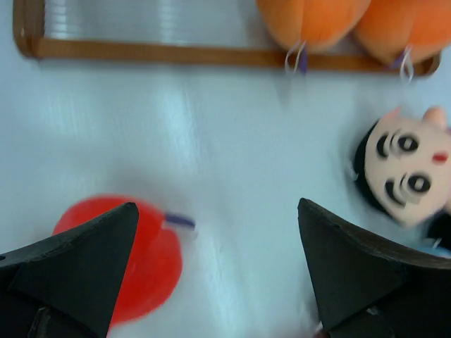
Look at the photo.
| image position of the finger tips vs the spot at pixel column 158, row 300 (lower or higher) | higher |
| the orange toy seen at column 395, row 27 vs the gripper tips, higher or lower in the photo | higher |
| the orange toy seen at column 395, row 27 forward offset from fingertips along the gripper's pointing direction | 21 centimeters |
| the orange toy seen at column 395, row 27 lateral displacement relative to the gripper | 18 centimeters to the right |
